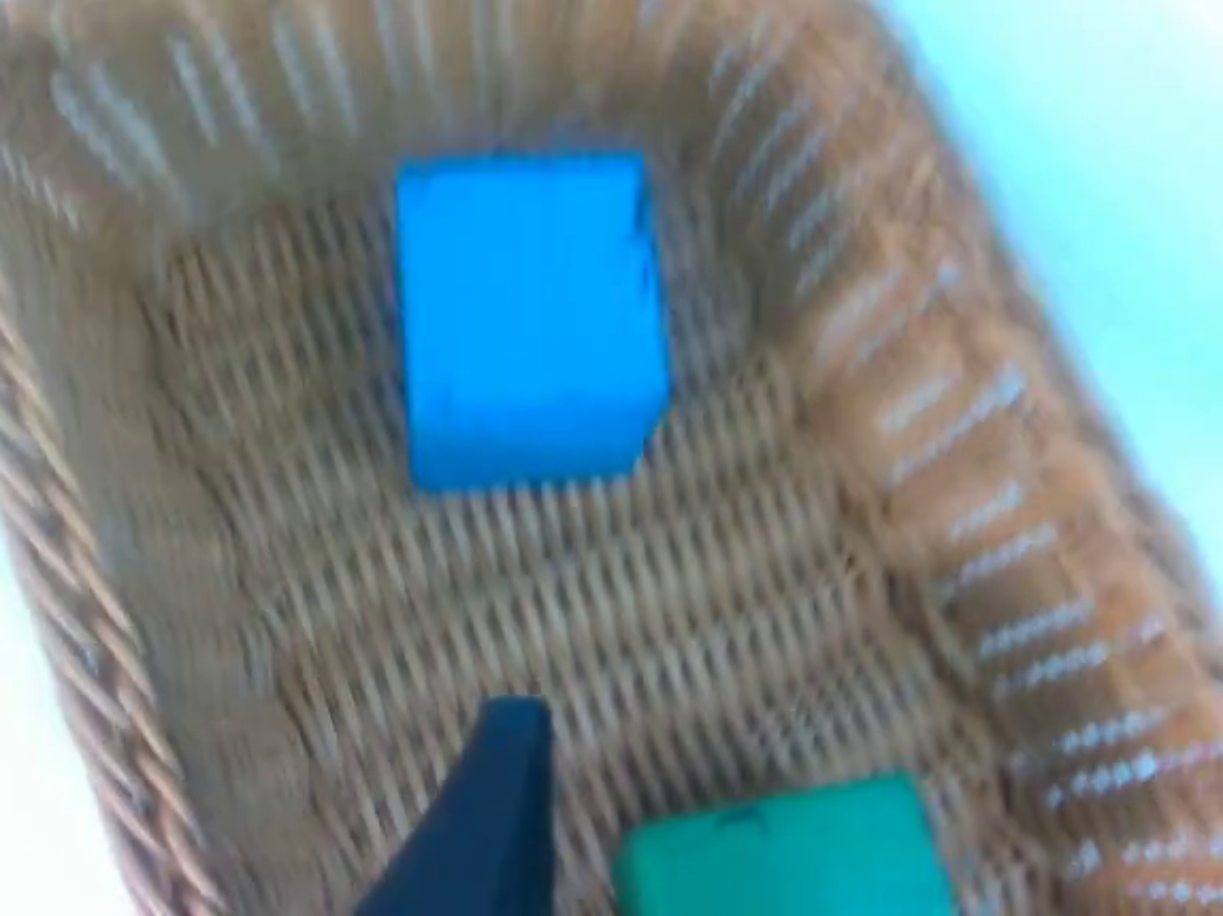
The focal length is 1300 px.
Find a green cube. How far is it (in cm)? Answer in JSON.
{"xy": [776, 855], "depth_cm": 22.5}
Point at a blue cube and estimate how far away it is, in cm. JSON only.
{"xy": [531, 316], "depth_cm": 24.9}
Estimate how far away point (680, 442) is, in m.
0.300
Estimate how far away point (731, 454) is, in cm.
30.0
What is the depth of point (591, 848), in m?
0.270
